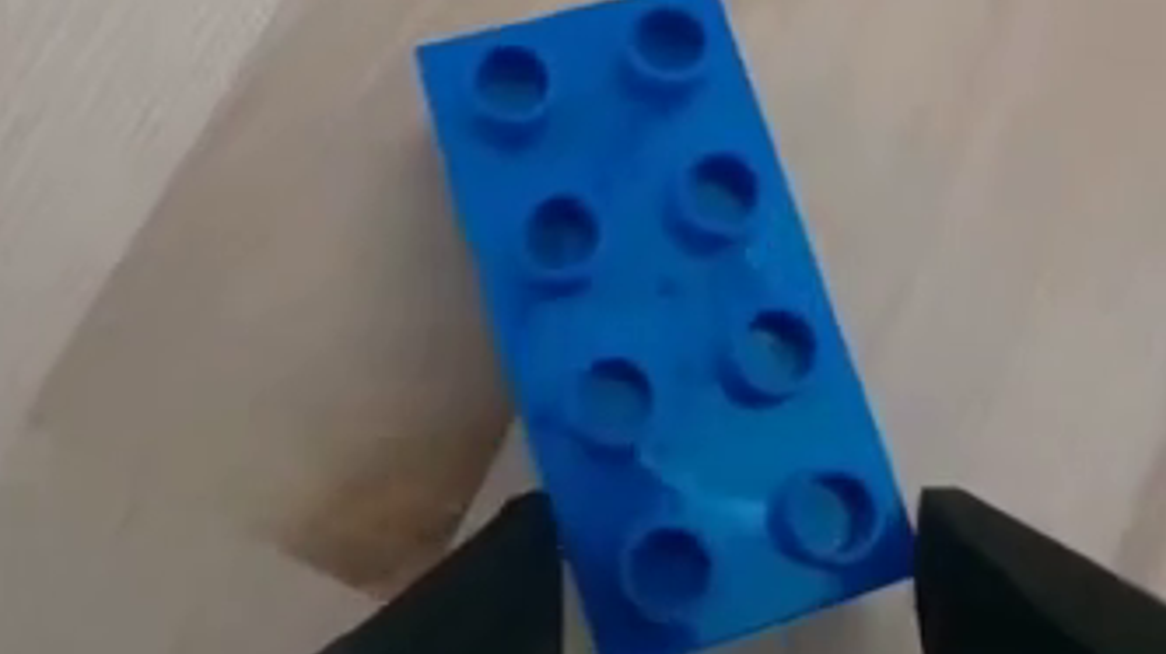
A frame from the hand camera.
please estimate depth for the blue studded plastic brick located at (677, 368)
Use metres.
It's about 0.105 metres away.
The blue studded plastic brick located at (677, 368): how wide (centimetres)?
Best guess: 3.0 centimetres.
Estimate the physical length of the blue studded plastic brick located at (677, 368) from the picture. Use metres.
I make the blue studded plastic brick located at (677, 368) about 0.061 metres.
